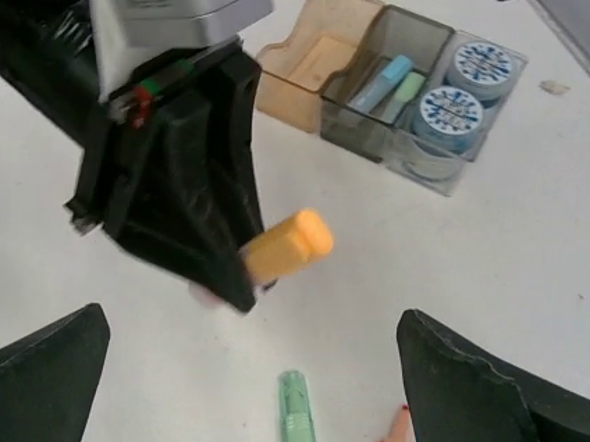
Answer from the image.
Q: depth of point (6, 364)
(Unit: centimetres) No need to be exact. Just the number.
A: 10
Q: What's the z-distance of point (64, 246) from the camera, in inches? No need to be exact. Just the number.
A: 20
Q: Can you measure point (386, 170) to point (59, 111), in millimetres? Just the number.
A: 391
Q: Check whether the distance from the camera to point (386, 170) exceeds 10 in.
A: Yes.
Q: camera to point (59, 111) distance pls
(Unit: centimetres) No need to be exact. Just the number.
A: 24
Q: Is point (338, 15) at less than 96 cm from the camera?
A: Yes.
